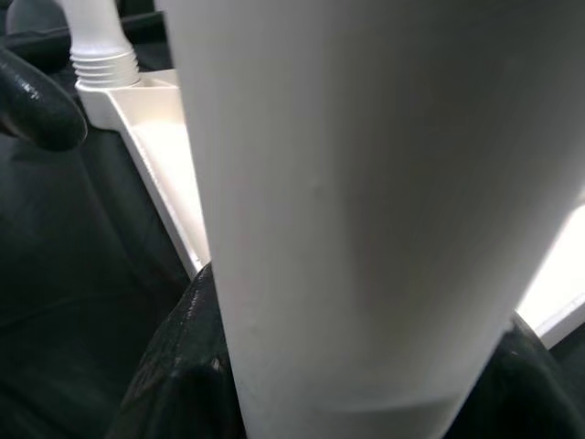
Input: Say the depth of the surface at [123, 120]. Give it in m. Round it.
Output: 0.26 m
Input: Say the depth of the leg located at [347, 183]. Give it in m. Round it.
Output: 0.05 m
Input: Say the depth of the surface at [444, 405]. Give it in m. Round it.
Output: 0.06 m
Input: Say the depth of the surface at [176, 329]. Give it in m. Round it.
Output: 0.06 m
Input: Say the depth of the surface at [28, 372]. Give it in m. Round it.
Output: 0.14 m
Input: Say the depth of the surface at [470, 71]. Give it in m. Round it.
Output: 0.04 m
